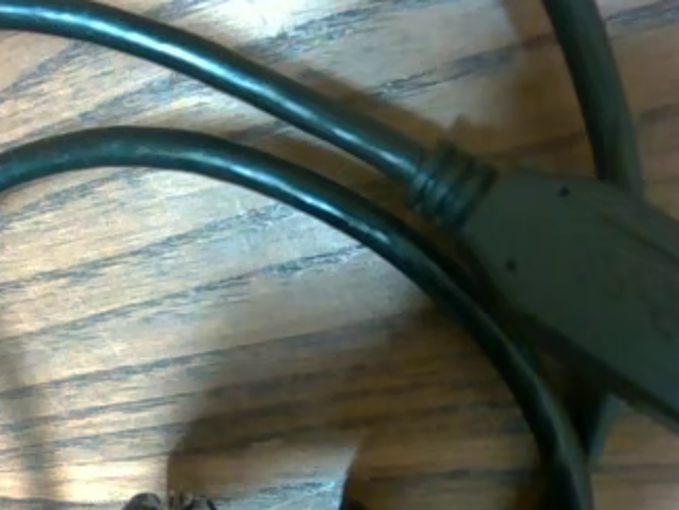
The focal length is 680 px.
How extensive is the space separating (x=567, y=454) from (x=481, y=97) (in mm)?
43

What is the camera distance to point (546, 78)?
0.079 meters

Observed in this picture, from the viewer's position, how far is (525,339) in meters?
0.082

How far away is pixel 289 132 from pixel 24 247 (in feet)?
0.140

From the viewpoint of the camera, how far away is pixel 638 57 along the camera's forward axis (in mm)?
77

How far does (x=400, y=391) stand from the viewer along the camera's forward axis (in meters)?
0.090

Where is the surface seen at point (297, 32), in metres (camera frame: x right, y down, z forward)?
(-0.005, -0.026, 0.082)

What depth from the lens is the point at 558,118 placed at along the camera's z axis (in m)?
0.080

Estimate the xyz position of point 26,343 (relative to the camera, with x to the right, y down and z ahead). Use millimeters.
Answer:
(-48, 13, 98)

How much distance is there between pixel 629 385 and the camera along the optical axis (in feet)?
0.227

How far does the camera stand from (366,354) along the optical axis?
9.0 cm

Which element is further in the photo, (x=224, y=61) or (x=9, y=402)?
(x=9, y=402)

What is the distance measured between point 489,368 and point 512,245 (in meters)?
0.021

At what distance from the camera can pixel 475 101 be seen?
0.265 ft

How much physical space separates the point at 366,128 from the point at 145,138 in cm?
2.8

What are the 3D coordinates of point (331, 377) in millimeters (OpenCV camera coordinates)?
(-1, 17, 91)

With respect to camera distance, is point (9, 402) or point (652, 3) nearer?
point (652, 3)

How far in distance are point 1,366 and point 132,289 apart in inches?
1.08

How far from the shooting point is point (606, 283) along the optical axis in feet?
0.230

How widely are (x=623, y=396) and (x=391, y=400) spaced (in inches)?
1.17
